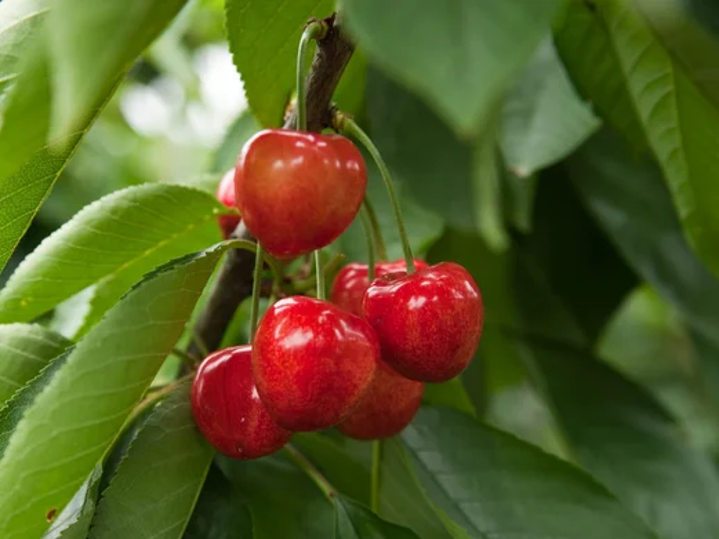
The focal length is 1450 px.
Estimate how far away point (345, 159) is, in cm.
25.4
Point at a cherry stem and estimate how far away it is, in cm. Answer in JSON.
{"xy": [387, 178], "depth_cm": 27.8}
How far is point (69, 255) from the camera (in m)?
0.293
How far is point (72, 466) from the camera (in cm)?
24.5
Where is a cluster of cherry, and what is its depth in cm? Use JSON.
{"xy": [338, 334], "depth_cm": 25.9}
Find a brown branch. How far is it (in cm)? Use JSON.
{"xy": [244, 259], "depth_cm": 30.5}
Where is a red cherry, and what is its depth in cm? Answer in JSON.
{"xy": [312, 363], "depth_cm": 25.7}
